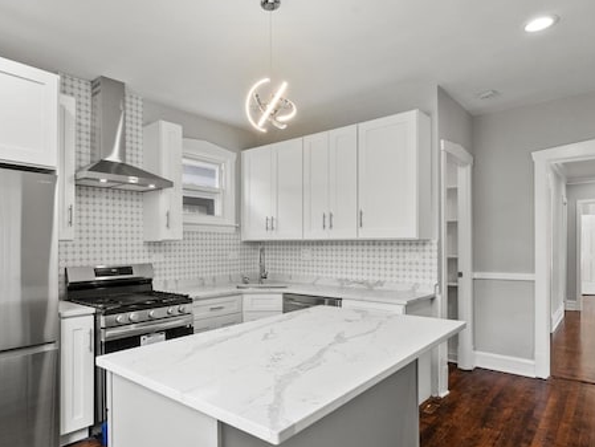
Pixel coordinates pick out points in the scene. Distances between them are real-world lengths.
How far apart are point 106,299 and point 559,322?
6.85 metres

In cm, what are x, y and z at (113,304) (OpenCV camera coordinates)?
(-130, 57, 272)

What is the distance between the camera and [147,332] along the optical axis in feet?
9.30

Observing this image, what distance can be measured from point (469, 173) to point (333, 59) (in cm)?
219

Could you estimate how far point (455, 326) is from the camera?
7.04ft

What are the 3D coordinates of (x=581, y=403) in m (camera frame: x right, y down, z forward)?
(2.29, 1.49, 3.58)

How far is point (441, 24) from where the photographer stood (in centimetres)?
276

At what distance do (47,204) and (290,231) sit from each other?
245cm

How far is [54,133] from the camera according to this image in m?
2.43

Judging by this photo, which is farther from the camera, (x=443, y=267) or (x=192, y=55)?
(x=443, y=267)

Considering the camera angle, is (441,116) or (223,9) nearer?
(223,9)

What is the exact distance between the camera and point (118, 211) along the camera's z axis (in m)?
3.45

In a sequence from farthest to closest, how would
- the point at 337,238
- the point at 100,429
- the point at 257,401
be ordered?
the point at 337,238 → the point at 100,429 → the point at 257,401

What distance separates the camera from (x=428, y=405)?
3.44 m

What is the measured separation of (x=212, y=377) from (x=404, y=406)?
129 centimetres

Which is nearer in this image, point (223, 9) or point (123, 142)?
point (223, 9)

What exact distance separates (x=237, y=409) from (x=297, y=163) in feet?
11.2

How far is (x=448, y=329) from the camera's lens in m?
2.10

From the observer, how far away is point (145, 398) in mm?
1338

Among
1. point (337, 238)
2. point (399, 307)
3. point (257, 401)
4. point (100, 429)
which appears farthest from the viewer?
point (337, 238)

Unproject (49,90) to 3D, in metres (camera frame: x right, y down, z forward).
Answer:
(-1.54, -0.82, 2.42)

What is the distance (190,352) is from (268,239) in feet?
9.51

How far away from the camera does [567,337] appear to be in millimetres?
5950
